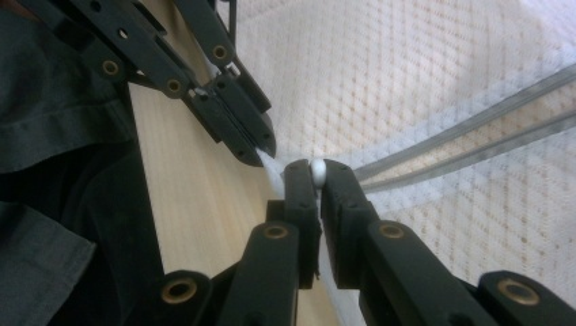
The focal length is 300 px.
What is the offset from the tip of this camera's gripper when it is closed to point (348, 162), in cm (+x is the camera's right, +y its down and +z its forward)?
(2.2, -0.7, 3.5)

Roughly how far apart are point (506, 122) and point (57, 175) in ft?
0.921

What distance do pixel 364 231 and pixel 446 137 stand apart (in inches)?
3.91

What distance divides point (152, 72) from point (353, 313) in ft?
0.384

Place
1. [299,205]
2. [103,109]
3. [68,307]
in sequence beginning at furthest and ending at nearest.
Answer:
[103,109] > [68,307] > [299,205]

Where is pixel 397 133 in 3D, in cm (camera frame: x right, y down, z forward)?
(5.5, -1.4, 14.6)

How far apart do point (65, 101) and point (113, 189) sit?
8.5cm

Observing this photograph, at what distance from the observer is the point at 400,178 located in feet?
0.466

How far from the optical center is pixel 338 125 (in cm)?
15.2

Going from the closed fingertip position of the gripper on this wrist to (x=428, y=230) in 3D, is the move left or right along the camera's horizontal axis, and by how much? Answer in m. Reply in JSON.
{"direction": "right", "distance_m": 0.056}

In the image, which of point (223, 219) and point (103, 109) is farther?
point (103, 109)

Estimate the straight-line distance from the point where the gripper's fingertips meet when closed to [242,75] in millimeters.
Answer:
50

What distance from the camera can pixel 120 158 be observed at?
0.225 meters

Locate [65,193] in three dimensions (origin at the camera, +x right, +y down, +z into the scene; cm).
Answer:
(-15.8, 2.2, 20.8)

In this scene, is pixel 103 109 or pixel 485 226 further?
pixel 103 109

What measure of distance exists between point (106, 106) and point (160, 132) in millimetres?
120

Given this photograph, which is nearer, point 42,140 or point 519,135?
point 519,135

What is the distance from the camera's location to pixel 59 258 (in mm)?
190

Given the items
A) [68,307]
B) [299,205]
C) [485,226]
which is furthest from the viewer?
[68,307]

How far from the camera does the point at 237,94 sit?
115 millimetres

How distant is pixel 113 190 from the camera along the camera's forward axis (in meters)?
0.208

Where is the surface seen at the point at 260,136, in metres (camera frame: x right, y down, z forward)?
(-0.011, -0.011, 0.124)

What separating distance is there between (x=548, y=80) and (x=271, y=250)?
0.163 m

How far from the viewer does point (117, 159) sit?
224 mm

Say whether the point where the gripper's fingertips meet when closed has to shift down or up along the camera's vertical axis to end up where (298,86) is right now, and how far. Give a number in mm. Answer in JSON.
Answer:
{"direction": "up", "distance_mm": 48}

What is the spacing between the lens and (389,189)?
0.464 feet

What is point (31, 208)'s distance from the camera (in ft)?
0.654
